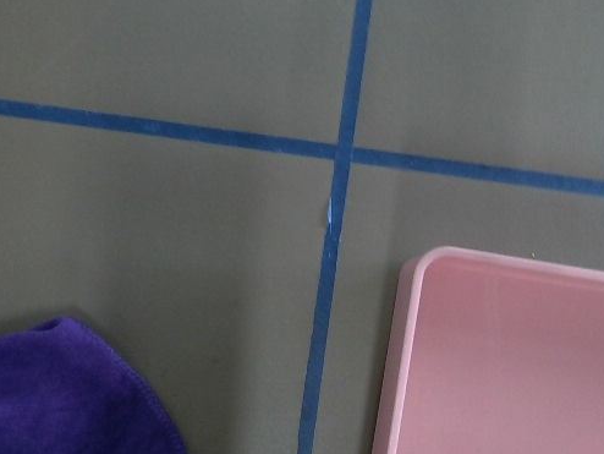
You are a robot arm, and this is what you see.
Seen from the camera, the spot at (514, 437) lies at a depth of 13.8 in.
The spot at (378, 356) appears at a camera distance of 14.1 in.
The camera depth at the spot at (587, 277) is 9.9 in.
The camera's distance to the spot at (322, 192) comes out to 14.1 in.
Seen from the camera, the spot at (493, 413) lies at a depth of 13.8 in.
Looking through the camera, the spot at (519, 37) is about 13.9 in away.
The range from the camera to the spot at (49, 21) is 14.3 in.
